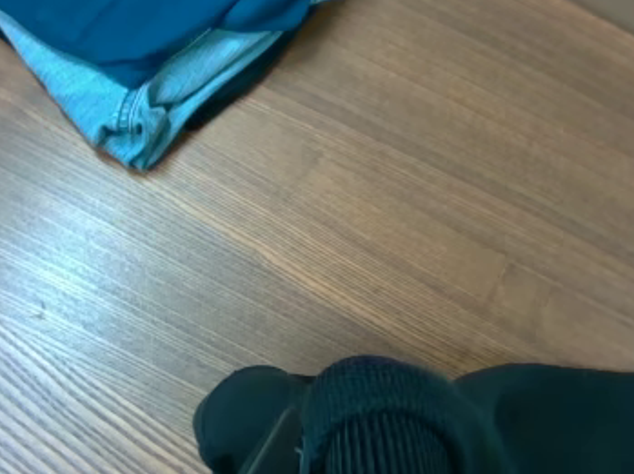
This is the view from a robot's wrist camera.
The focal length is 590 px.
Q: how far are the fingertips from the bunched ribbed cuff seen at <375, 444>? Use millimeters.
20 mm.
